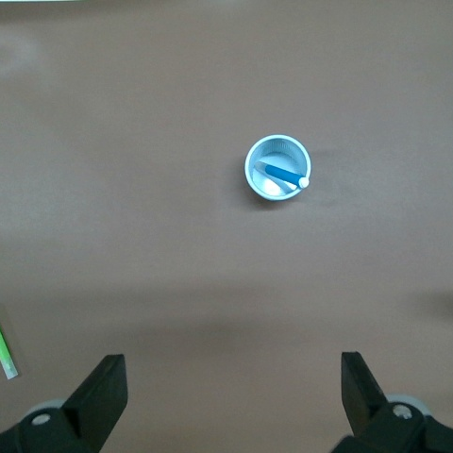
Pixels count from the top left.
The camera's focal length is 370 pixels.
Alignment to the blue cup at pixel (277, 168), two components please: lateral and vertical. Report lengths in cm. No need to be exact. Digits only. Count right and down as positive.
(4, -10)
50 cm forward along the gripper axis — would that still leave it short of the blue cup at pixel (277, 168)? Return a boolean.
false
